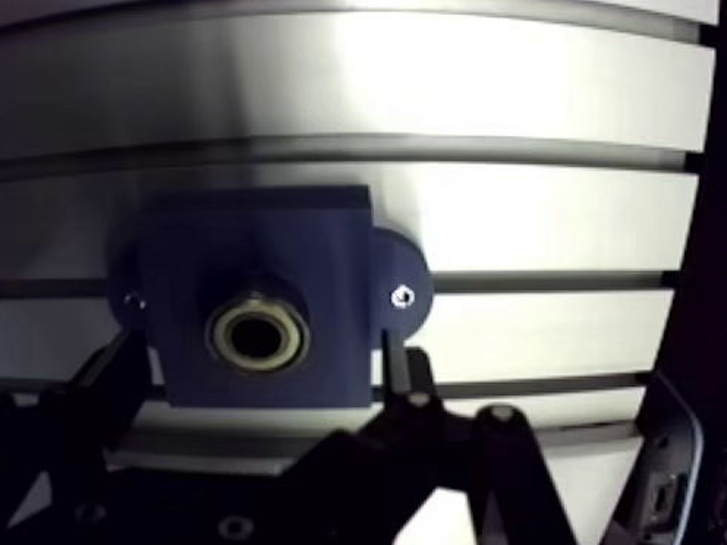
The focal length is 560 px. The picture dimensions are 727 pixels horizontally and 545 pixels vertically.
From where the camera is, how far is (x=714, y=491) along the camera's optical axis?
1.548 meters

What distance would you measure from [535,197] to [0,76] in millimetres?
199

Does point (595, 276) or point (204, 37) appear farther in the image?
point (595, 276)

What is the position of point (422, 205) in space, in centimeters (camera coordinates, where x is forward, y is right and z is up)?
(19.2, 2.0, 2.3)

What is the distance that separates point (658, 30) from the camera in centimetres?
17.1

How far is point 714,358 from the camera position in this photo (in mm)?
1389

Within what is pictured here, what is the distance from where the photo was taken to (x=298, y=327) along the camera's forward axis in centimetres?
17.4

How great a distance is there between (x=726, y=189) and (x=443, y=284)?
130.2 cm

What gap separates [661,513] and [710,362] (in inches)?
56.65

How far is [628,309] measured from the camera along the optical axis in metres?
0.213

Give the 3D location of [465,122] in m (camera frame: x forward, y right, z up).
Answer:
(0.179, 0.033, 0.050)

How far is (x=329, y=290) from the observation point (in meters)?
0.176

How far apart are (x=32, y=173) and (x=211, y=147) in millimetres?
73

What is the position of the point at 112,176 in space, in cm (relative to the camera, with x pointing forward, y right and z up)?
(18.2, -8.8, 3.4)

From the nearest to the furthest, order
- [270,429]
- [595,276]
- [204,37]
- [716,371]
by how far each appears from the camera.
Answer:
[204,37] → [595,276] → [270,429] → [716,371]

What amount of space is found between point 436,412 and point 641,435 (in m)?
0.166

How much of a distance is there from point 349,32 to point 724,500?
201.2 cm

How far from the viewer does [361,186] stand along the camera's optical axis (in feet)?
0.603

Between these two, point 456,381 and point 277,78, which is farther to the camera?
point 456,381

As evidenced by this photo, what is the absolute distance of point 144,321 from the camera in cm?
19.7

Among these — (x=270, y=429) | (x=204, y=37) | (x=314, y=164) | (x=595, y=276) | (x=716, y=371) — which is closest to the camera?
(x=204, y=37)

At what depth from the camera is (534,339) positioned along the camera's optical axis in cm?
21.7
